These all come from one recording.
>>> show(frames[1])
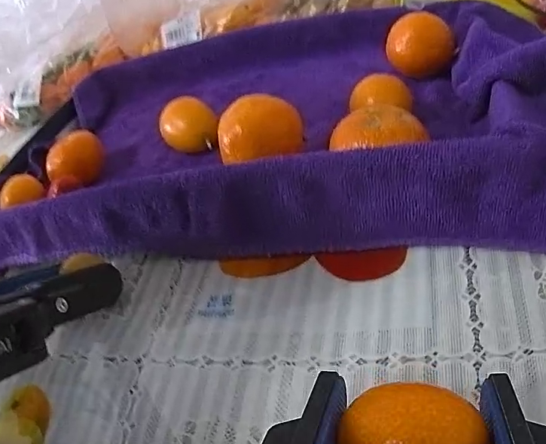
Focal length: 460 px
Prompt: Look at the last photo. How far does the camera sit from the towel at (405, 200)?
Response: 16.5 cm

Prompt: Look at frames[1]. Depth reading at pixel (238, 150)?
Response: 20.7 cm

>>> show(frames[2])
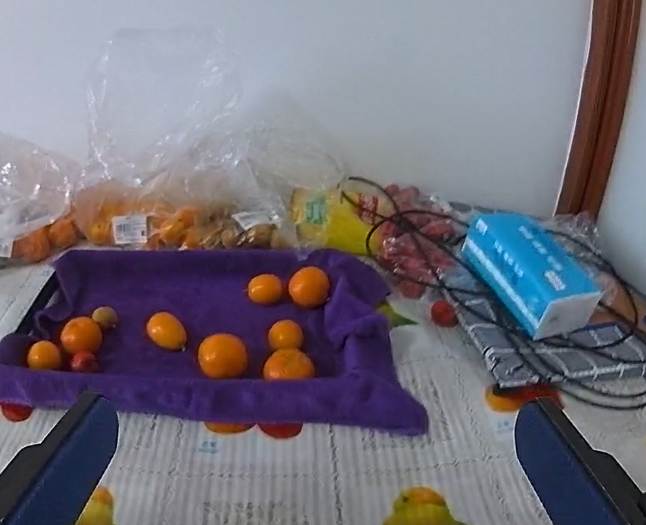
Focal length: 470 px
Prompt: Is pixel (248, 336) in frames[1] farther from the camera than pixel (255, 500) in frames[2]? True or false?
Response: false

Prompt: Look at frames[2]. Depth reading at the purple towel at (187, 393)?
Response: 35.4 cm

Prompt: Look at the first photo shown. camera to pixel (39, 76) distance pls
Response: 43.8 cm

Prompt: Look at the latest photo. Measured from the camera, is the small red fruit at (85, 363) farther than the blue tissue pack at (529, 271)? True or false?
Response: false

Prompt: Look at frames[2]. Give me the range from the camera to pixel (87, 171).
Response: 42.5 cm

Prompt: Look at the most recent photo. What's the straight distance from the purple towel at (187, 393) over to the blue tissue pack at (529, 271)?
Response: 34.4 cm

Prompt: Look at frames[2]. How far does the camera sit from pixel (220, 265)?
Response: 52.5 cm

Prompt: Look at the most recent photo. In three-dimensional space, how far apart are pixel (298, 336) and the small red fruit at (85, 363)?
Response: 20.0 cm

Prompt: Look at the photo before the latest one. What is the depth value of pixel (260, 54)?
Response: 35.3 cm

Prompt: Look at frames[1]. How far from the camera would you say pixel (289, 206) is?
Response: 18.1 cm

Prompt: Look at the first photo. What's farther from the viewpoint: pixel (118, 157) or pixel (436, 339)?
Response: pixel (118, 157)

